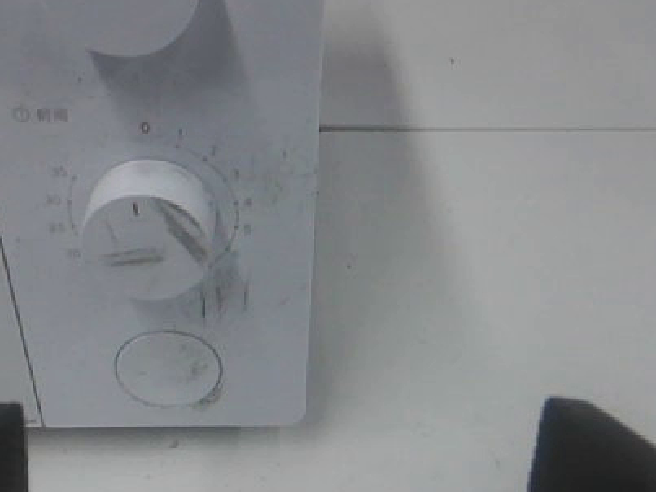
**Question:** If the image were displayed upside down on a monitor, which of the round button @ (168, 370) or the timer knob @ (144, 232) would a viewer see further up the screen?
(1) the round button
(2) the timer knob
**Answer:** 1

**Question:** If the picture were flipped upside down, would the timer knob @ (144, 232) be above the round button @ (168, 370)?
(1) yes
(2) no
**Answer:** 2

